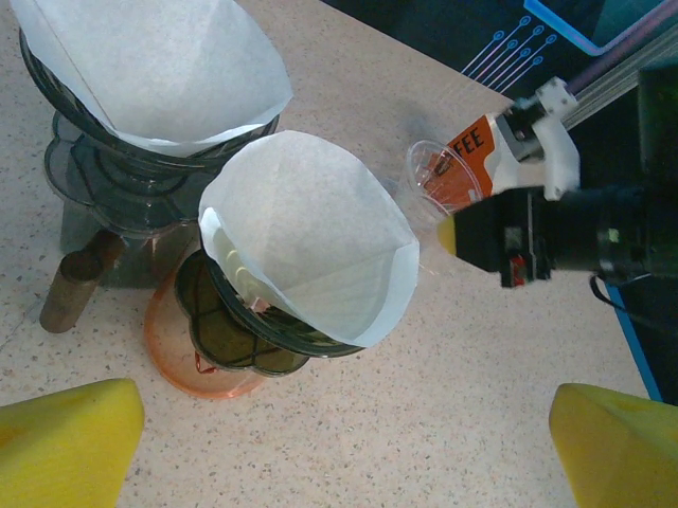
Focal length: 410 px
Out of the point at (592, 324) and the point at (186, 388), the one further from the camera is the point at (592, 324).
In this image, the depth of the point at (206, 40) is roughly 208mm.
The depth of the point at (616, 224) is 249mm.
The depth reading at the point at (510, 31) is 683mm.
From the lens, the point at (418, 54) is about 689mm away.
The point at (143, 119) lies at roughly 216mm from the camera.
